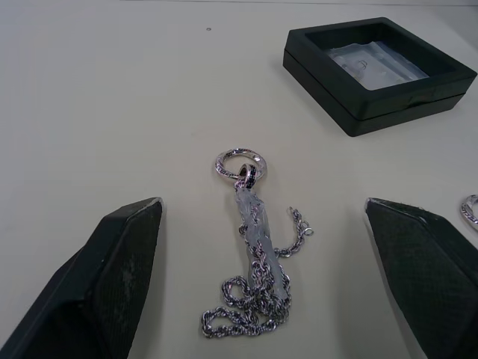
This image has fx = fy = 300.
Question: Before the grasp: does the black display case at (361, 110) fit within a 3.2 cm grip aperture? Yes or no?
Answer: No

